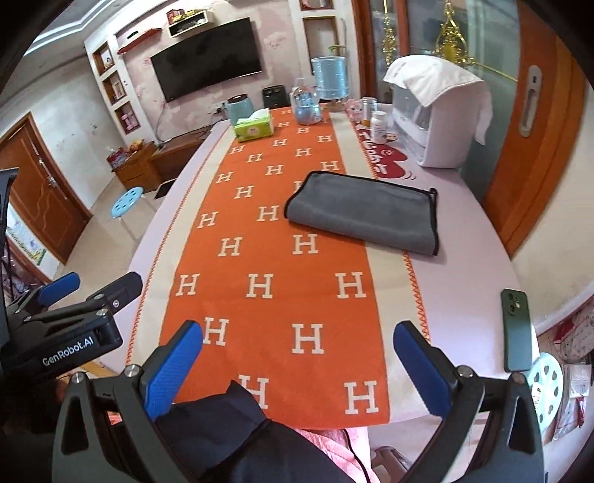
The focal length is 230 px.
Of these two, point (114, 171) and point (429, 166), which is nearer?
point (429, 166)

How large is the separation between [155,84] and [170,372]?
2848mm

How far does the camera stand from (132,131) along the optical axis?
1.907 meters

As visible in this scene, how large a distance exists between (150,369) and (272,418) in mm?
250

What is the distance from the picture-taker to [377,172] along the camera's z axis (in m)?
0.527

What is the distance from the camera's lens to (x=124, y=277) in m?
0.125

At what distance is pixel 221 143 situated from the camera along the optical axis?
2.550 ft

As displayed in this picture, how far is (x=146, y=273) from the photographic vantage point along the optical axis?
1.436 ft

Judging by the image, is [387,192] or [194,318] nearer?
[194,318]

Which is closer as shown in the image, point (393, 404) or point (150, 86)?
point (393, 404)

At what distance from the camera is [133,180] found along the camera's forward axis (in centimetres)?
205.4

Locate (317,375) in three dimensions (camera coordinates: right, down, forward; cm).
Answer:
(2.6, 16.4, 28.0)

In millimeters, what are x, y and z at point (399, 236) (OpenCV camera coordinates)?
(179, -33, 372)

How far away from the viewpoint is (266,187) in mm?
544

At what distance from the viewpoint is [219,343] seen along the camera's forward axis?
0.325 metres

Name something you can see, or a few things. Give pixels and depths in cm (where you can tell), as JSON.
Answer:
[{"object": "counter", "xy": [464, 230], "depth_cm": 38.3}, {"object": "orange H-pattern runner", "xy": [282, 282], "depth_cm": 37.7}, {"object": "green phone", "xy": [516, 331]}]

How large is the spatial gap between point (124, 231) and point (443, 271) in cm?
260.3

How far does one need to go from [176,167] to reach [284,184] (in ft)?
7.210
